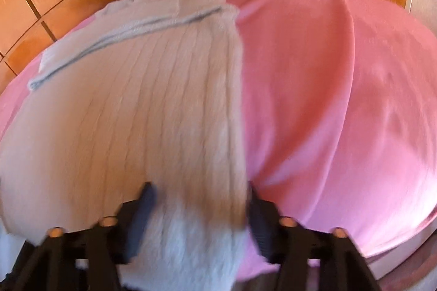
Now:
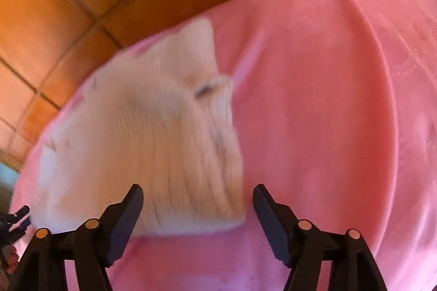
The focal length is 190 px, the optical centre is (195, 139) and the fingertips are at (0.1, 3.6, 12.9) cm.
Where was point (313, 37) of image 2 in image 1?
[303, 10]
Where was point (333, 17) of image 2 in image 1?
[324, 5]
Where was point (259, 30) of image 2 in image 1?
out of view
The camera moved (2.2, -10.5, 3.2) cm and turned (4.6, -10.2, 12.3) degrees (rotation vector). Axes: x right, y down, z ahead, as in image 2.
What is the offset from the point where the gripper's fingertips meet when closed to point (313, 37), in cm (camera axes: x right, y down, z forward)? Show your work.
In image 1: (303, 10)
Lens distortion: too large to triangulate
Depth by eye ~ 16.3 cm
Right of the camera ~ 13.5 cm
Down from the camera ~ -11.6 cm
Offset = (right, down, depth) - fingertips = (13.5, -11.6, 16.3) - (0.1, 3.6, 12.9) = (13.4, -15.2, 3.4) cm
Between the fingers? no
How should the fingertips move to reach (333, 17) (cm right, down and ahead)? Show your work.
In image 1: (324, 5)
Lens distortion: too large to triangulate
Depth by eye ~ 15.8 cm
Right of the camera ~ 18.0 cm
Down from the camera ~ -15.9 cm
Offset = (right, down, depth) - fingertips = (18.0, -15.9, 15.8) - (0.1, 3.6, 12.9) = (17.9, -19.5, 2.9) cm
Between the fingers? no
